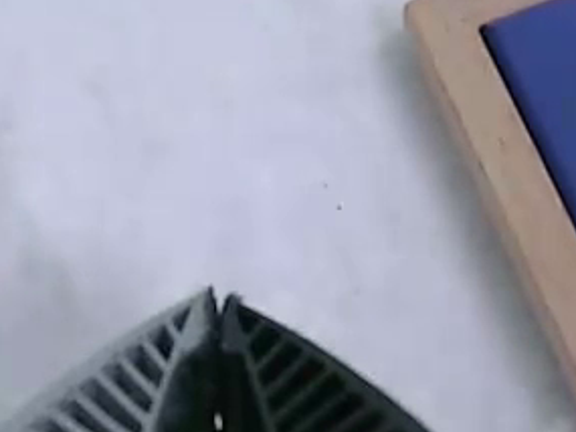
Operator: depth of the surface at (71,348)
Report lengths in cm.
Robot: Approx. 15.8 centimetres.
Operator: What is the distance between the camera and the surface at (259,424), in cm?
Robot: Approx. 11.0 centimetres.
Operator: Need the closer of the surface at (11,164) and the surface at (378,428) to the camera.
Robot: The surface at (378,428).
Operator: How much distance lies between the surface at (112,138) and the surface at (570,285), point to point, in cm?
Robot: Approx. 8.1 centimetres.
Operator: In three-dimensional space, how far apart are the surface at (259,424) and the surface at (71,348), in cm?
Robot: Approx. 5.9 centimetres.
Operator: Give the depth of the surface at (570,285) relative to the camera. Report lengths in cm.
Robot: Approx. 14.8 centimetres.
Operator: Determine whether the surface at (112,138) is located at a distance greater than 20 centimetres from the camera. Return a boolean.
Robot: False
